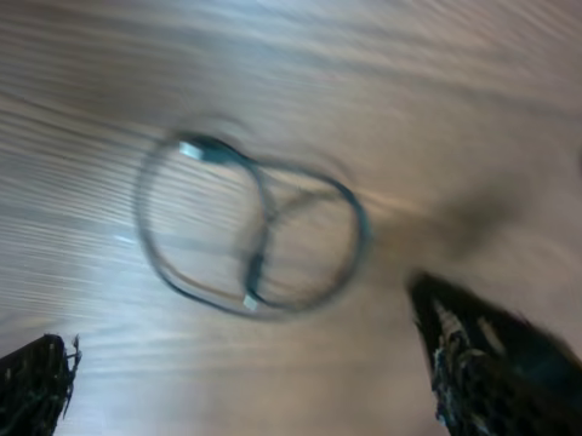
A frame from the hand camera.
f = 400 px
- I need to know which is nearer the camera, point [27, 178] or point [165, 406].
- point [27, 178]
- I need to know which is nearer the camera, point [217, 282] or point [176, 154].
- point [176, 154]
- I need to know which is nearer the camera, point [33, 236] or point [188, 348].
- point [33, 236]
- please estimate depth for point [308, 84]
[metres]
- 0.250m
